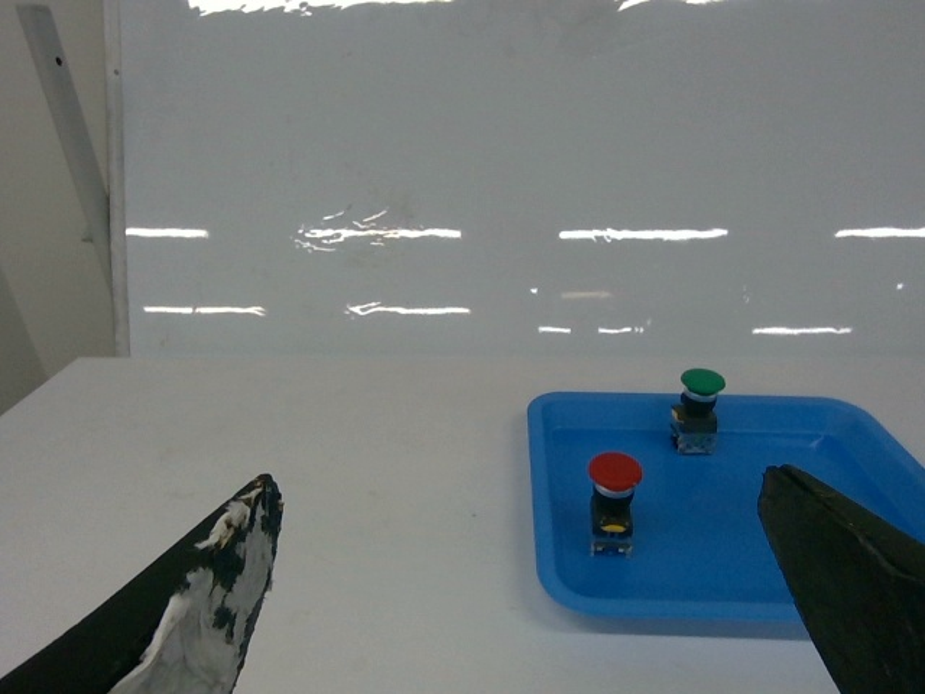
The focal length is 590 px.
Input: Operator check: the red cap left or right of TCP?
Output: Right.
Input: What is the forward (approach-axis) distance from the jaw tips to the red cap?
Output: 24.1 centimeters.
